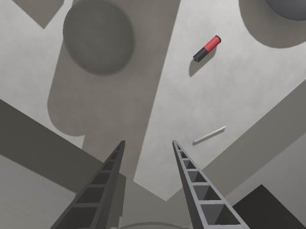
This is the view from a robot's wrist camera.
<question>What is the distance between the camera and the spot at pixel 88,151?
[A] 312 mm
[B] 164 mm</question>
<answer>[A]</answer>
<question>From where this photo was taken, how far away is the bowl at 99,36?
[A] 118 mm
[B] 59 mm
[C] 483 mm
[D] 239 mm</question>
<answer>[D]</answer>
<question>If you stretched a string from the bowl at 99,36 straight to the battery at 207,48, how long would it be?
[A] 360 mm
[B] 179 mm
[C] 1461 mm
[D] 726 mm</question>
<answer>[B]</answer>
